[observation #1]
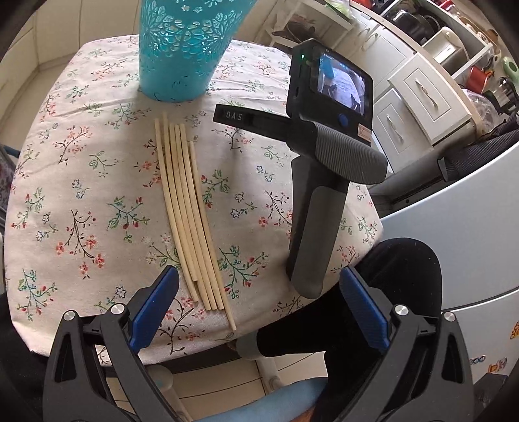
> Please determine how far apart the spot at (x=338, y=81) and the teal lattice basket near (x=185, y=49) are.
15.3 cm.
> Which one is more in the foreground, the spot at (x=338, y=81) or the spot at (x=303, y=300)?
The spot at (x=338, y=81).
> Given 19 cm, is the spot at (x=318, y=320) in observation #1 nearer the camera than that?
No.
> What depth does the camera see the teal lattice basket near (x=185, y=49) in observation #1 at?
14.4 cm.
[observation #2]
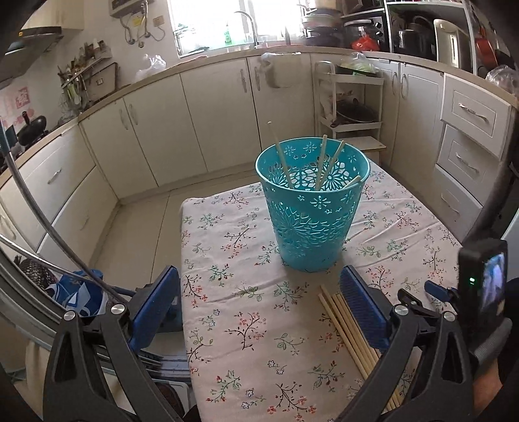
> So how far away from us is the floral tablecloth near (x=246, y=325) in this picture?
23.5 cm.
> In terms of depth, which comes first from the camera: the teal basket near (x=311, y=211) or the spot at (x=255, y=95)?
The teal basket near (x=311, y=211).
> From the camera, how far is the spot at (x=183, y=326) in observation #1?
13.5 cm.
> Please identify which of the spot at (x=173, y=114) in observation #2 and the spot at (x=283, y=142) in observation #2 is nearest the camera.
The spot at (x=283, y=142) in observation #2.
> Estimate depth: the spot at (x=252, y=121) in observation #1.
15.7 cm.
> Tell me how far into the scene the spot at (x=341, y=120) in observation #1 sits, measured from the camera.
14.1 cm.
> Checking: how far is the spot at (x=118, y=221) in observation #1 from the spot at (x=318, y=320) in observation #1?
27.2 cm.
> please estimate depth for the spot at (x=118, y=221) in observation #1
14.3 cm.
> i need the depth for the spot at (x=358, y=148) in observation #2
91.4 cm.
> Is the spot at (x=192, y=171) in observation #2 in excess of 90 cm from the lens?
Yes.
